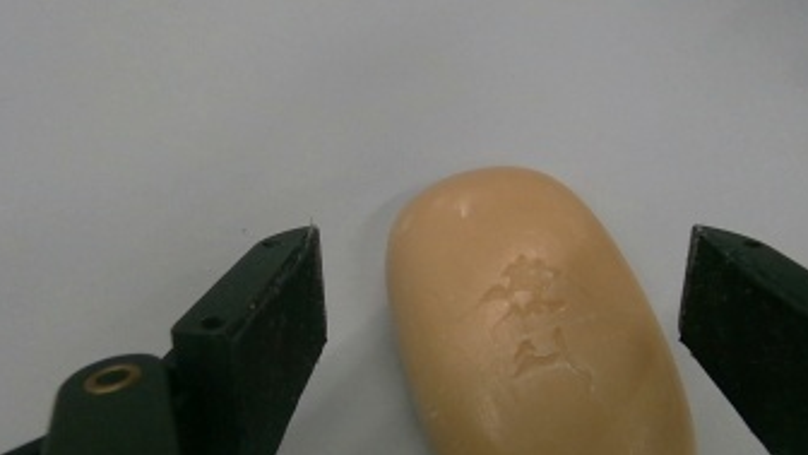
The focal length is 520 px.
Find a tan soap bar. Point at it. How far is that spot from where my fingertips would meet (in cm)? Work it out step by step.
Where the fingertips would meet: at (492, 263), depth ≈ 11.4 cm
Tan soap bar: at (547, 391), depth ≈ 10.3 cm
Ahead = object depth - fingertip depth = 10.3 - 11.4 = -1.1 cm
Right of the fingertips ≈ 1.0 cm
Down from the fingertips ≈ 2.5 cm
Distance = √(ahead² + right² + down²) = √((-1.1)² + 1.0² + 2.5²) = 2.9 cm
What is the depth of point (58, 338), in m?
0.13
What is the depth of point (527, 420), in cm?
10.2
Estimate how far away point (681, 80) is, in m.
0.17
